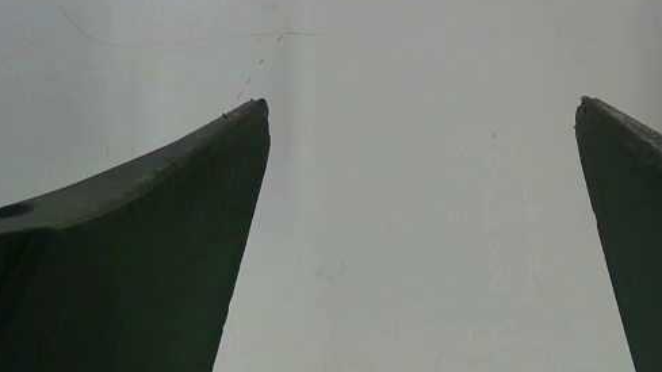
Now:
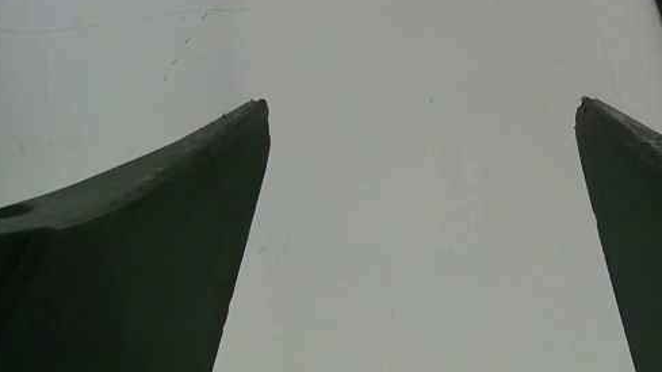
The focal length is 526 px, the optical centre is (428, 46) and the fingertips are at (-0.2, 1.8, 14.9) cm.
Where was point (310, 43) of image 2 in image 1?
[374, 69]
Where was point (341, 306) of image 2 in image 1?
[390, 338]
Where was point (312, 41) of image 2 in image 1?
[376, 66]
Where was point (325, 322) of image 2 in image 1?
[373, 353]
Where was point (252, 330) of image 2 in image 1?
[300, 353]
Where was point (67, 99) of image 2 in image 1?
[149, 110]
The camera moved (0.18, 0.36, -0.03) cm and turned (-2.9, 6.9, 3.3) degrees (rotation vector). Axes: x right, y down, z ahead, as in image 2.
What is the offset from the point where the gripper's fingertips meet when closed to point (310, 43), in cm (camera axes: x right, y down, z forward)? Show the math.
Match in image 1: (374, 69)
Lens distortion: small
Without the rotation = (374, 69) rotated by (2.9, -6.9, -3.3) degrees = (310, 48)
Disparity in y = 48 − 43 = 5 px, too small to triangulate
Depth ≈ 35.6 cm
Right of the camera = (x − centre x) × depth / focal length = (310 − 428) × 35.6 / 526 = -8.0 cm
Down from the camera = (y − centre y) × depth / focal length = (43 − 46) × 35.6 / 526 = -0.2 cm
From the fingertips = (right, down, depth) − fingertips = (-8.0, -0.2, 35.6) − (-0.2, 1.8, 14.9) = (-7.8, -2.0, 20.7) cm
If I closed now, would that point be between the fingertips? no
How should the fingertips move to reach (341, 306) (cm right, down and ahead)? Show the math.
Match in image 1: (390, 338)
Lens distortion: small
Without the rotation = (390, 338) rotated by (2.9, -6.9, -3.3) degrees = (343, 311)
Disparity in y = 311 − 306 = 5 px, too small to triangulate
Depth ≈ 32.8 cm
Right of the camera ≈ -5.5 cm
Down from the camera ≈ 16.5 cm
From the fingertips = (right, down, depth) − fingertips = (-5.5, 16.5, 32.8) − (-0.2, 1.8, 14.9) = (-5.3, 14.7, 17.9) cm
If I closed now, would that point be between the fingertips? no
